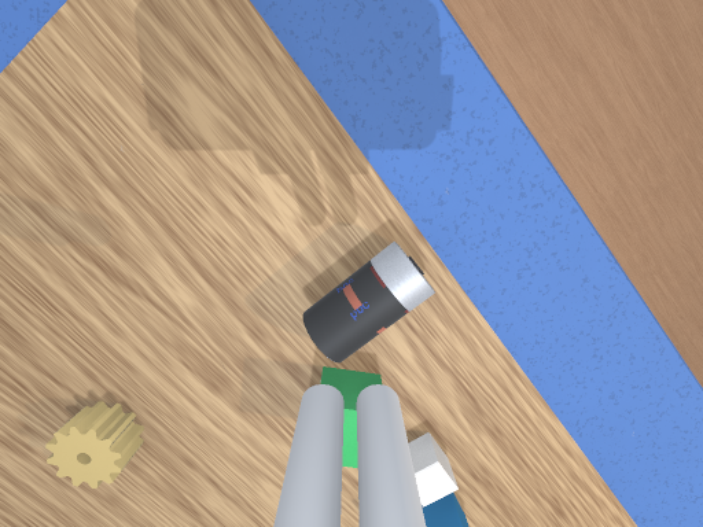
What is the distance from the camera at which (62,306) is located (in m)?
0.19

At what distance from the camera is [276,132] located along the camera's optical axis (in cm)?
16.8

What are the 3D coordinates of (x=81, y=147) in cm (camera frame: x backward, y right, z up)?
(-16.9, -13.6, 5.9)

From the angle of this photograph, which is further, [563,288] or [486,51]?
[486,51]

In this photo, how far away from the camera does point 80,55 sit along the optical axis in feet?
0.52

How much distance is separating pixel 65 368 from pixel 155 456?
0.08 m

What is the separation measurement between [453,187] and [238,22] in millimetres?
130

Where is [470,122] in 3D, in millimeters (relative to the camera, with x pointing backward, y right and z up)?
(-168, 60, 71)

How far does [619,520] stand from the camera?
0.23 m

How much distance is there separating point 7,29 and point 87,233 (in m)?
0.10

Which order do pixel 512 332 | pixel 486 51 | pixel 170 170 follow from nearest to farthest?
pixel 170 170
pixel 512 332
pixel 486 51

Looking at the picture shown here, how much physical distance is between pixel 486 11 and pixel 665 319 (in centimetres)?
119.8

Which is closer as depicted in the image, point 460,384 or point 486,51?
point 460,384

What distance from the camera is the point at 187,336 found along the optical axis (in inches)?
7.71

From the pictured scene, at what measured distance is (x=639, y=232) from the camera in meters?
1.11

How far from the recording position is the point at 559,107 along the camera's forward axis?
1014mm

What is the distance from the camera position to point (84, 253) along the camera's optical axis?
0.18m

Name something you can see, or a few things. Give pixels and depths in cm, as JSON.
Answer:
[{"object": "gear", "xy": [95, 445], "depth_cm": 18.8}, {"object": "battery", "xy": [367, 303], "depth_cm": 15.7}, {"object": "cube", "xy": [431, 470], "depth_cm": 19.2}]
